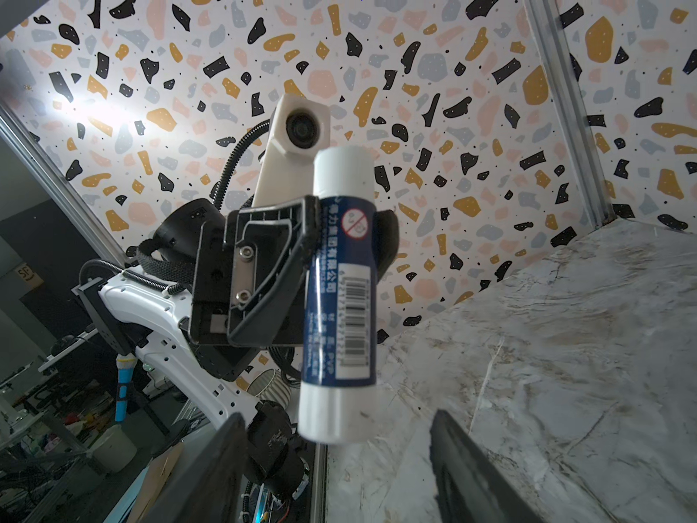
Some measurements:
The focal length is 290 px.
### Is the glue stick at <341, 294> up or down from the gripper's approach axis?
up

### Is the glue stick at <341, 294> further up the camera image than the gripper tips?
yes

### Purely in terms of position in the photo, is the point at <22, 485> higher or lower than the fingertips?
lower

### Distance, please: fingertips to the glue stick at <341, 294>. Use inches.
1.6 inches

